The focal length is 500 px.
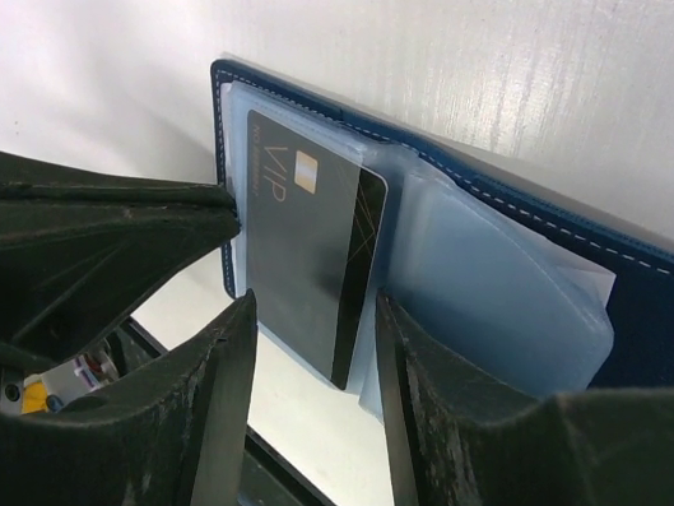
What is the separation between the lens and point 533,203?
0.107 m

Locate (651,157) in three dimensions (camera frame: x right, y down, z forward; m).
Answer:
(0.058, -0.018, 0.091)

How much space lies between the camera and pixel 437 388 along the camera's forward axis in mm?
81

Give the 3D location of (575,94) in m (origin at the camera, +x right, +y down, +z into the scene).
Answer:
(0.046, -0.030, 0.095)

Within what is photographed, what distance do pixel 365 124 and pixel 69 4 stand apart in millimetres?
178

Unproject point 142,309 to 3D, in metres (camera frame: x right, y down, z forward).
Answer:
(-0.128, 0.037, 0.328)

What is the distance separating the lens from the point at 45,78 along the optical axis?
0.280m

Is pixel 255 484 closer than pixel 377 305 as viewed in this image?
No

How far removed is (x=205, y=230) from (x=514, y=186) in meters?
0.100

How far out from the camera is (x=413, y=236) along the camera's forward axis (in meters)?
0.126

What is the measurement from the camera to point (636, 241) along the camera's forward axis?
9.7cm

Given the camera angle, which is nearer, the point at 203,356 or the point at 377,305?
the point at 203,356

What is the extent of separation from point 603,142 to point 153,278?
0.467ft

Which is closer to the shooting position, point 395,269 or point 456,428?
point 456,428

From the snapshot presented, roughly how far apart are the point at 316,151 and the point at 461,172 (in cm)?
4.0

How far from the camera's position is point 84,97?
0.253m

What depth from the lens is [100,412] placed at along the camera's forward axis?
70mm

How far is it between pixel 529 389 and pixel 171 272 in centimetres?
12.0

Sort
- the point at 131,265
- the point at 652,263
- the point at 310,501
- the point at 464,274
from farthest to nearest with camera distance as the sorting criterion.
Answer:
1. the point at 310,501
2. the point at 131,265
3. the point at 464,274
4. the point at 652,263

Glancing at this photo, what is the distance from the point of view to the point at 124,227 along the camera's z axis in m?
0.150

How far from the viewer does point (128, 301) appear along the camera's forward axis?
0.571 feet

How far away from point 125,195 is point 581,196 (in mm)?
128

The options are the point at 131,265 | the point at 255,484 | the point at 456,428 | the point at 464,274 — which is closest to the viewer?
the point at 456,428
